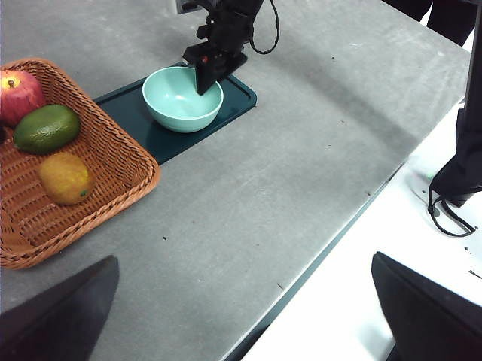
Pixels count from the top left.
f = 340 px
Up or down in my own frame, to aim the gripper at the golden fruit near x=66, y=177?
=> down
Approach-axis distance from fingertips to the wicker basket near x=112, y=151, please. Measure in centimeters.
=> 33.4 centimeters
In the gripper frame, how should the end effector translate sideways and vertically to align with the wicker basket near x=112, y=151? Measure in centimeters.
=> 17.8 centimeters left, 5.2 centimeters down
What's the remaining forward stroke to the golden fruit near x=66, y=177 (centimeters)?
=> 27.0 centimeters
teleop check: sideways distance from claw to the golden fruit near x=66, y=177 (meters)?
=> 0.210 meters left
